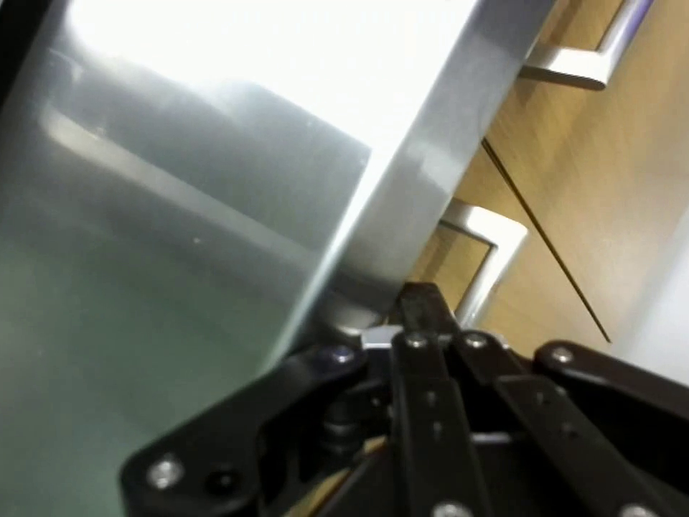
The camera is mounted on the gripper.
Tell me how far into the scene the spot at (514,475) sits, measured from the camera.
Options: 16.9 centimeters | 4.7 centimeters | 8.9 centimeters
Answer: 8.9 centimeters
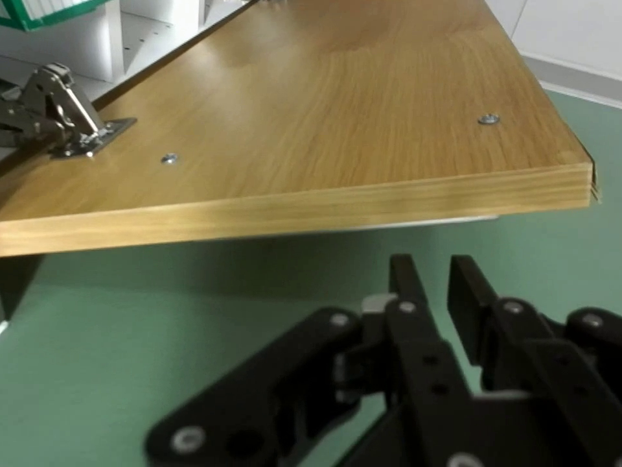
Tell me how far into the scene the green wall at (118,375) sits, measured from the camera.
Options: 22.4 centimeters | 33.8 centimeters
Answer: 22.4 centimeters
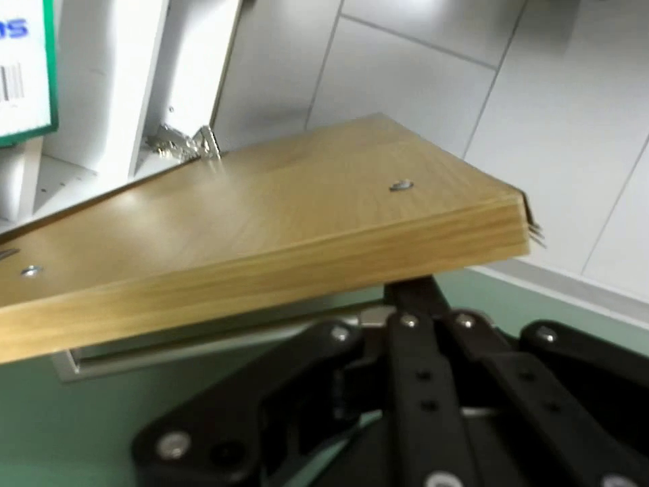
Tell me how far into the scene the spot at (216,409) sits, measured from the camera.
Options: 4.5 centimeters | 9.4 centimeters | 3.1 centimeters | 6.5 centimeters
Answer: 9.4 centimeters
